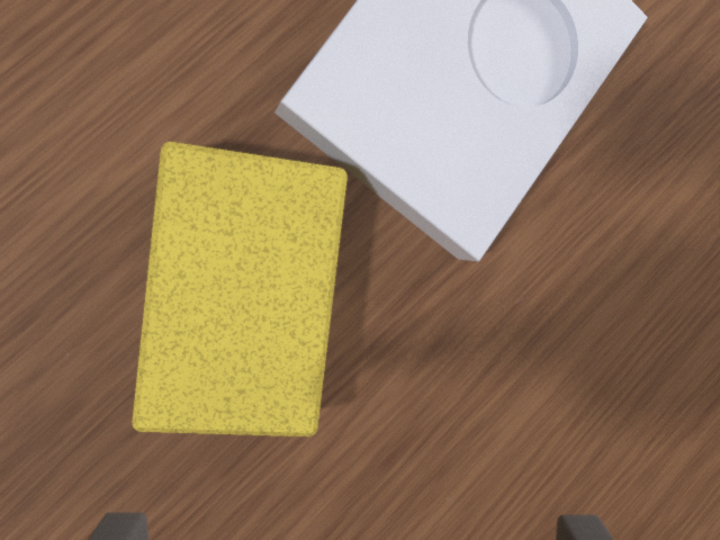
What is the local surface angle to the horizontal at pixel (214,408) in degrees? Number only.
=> 0
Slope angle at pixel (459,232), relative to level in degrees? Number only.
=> 0
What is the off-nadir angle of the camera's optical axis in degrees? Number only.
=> 15
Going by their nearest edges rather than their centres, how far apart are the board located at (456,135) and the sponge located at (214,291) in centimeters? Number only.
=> 0.6
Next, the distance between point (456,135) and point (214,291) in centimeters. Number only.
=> 10.2
